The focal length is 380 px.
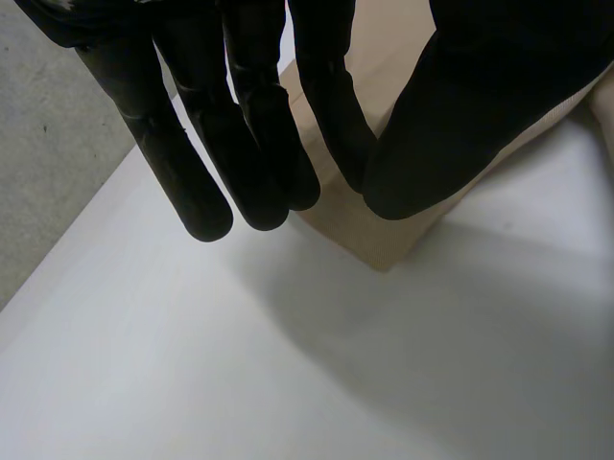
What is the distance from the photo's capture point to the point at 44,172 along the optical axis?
1.685ft

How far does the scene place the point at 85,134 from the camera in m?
0.531

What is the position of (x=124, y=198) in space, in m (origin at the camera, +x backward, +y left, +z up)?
(-0.435, 0.213, 0.040)

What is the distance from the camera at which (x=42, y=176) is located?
20.20 inches

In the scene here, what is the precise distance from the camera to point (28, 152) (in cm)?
49.8

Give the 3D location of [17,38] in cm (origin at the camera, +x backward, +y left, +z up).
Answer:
(-46.5, 36.0, 24.2)

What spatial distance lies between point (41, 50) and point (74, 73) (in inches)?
1.60

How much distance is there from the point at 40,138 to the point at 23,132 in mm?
19

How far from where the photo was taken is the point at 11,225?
1.661 ft

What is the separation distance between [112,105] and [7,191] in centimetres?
18.0

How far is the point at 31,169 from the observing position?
1.651ft

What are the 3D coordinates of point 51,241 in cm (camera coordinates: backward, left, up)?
(-53.8, 37.0, -1.1)

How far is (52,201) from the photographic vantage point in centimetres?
52.7

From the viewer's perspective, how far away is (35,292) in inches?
17.62

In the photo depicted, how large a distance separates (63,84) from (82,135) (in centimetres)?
6.8

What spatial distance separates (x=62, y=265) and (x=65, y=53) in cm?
28.6

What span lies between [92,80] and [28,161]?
0.140 m

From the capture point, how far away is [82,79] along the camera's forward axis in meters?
0.513
